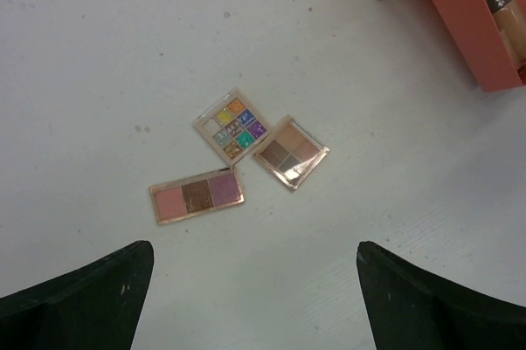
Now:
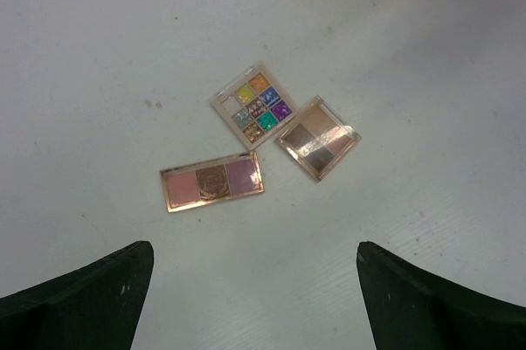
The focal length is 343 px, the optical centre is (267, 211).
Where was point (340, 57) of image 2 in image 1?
[307, 81]
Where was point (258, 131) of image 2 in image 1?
[236, 148]
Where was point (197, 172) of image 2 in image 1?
[183, 187]
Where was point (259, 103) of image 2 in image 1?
[236, 124]
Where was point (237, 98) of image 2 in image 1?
[217, 120]
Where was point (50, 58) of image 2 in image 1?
[49, 93]
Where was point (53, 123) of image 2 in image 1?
[52, 149]
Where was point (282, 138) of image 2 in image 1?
[259, 153]
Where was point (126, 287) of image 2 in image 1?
on the gripper
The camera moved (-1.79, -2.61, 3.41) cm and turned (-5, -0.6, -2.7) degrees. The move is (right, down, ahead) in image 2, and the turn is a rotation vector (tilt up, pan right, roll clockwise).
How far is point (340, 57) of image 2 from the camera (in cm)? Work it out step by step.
Match in image 1: (307, 81)
Lens distortion: small
Corrected for the turn = (307, 81) rotated by (5, 0.6, 2.7) degrees = (319, 48)
Parallax in x = 319 - 340 = -21 px
Pixels from centre = 319 - 267 = 52 px
Depth = (focal length × move right - pixels from centre × move ahead) / parallax = (343 × (-1.79) - 52 × 3.41) / (-21) = (-613.97 - 177.32) / (-21) = -791.29 / (-21) = 37.7 cm
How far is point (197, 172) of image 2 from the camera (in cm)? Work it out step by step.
Match in image 1: (183, 187)
Lens distortion: small
Corrected for the turn = (183, 187) rotated by (5, 0.6, 2.7) degrees = (188, 153)
Parallax in y = 153 - 172 = -19 px
Pixels from centre = 153 - 211 = -58 px
Depth = (focal length × move down - pixels from centre × move ahead) / parallax = (343 × (-2.61) - (-58) × 3.41) / (-19) = (-895.23 - (-197.78)) / (-19) = -697.45 / (-19) = 36.7 cm
